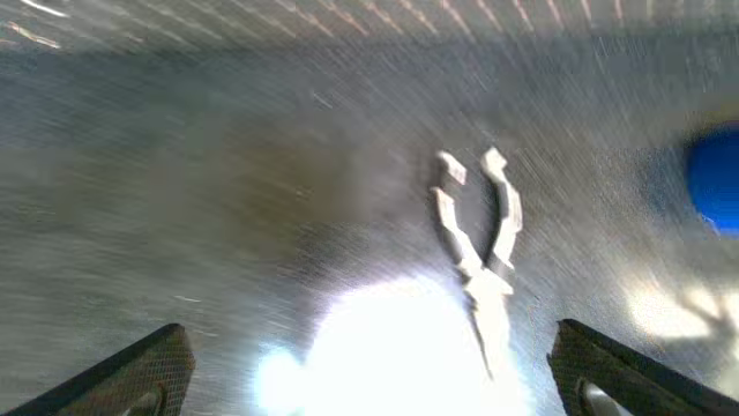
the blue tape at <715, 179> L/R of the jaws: right
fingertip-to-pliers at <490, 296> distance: 7.8 inches
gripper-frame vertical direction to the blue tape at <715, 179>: down
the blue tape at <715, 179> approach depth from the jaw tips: 8.0 inches
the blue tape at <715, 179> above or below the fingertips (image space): above
